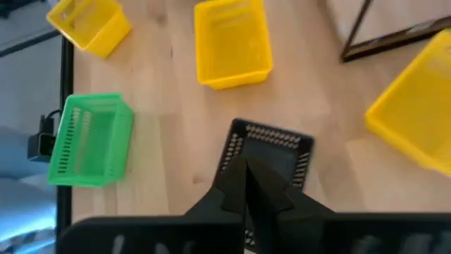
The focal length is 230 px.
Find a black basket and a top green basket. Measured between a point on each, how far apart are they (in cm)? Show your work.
Black basket: pixel (279, 147), depth ≈ 34.7 cm
Top green basket: pixel (88, 161), depth ≈ 42.6 cm
Offset across the image ≈ 34.0 cm
Depth offset = 42.6 - 34.7 = 7.9 cm
Total distance = sqrt(offset across the image^2 + depth offset^2) = sqrt(34.0^2 + 7.9^2) = 34.9 cm
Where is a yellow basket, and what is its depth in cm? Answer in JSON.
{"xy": [234, 57], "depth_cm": 41.1}
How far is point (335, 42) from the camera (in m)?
0.37
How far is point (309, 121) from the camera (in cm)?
34.8
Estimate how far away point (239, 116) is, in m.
0.38
